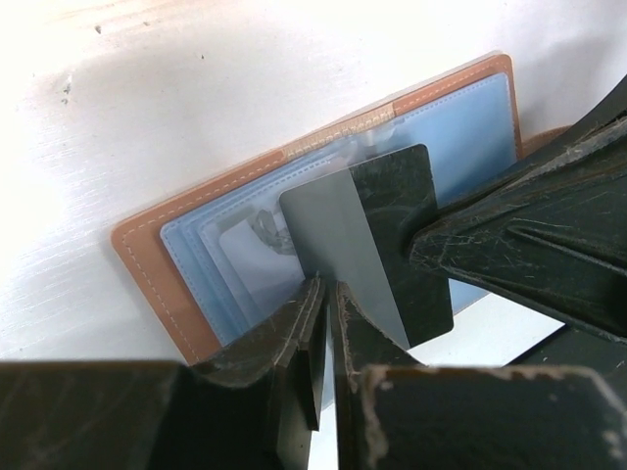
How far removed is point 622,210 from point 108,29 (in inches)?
6.16

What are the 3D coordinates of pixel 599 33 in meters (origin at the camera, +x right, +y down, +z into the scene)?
(0.131, -0.092, 0.186)

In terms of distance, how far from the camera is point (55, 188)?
0.12m

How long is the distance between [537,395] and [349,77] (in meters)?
0.13

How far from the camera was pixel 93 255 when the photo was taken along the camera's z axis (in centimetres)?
12.7

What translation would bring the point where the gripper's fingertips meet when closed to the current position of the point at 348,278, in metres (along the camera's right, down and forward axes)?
(0.008, -0.002, 0.004)

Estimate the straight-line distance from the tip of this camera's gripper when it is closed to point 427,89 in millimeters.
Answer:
82

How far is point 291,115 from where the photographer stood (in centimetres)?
13.9

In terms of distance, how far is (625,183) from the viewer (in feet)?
0.40

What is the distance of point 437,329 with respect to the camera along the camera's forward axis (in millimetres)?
177

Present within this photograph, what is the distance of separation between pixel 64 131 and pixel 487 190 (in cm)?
13.5

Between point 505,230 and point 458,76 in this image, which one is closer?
point 505,230

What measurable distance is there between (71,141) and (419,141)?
4.53 inches

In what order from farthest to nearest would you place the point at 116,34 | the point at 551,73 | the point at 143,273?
the point at 551,73, the point at 143,273, the point at 116,34

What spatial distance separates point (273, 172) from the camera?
0.465 feet

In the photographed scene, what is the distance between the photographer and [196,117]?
0.13 m

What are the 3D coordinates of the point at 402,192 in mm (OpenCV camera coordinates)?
(32, -15, 153)

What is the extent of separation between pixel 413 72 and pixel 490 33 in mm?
39

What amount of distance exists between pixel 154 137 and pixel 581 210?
0.13 metres

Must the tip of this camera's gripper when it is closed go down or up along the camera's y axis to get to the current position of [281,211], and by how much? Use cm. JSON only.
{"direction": "up", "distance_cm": 2.6}

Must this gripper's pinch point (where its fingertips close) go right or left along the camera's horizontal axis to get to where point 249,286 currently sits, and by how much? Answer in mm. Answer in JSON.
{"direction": "left", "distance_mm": 27}

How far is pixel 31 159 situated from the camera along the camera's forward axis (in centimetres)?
11.4

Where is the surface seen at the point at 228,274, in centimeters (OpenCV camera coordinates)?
(-2.8, 1.3, 14.4)

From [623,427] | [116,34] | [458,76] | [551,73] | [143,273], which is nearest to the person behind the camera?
[623,427]

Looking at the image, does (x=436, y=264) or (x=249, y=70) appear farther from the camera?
(x=436, y=264)

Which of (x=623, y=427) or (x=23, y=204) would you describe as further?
(x=23, y=204)

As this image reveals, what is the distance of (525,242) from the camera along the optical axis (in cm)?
13.9
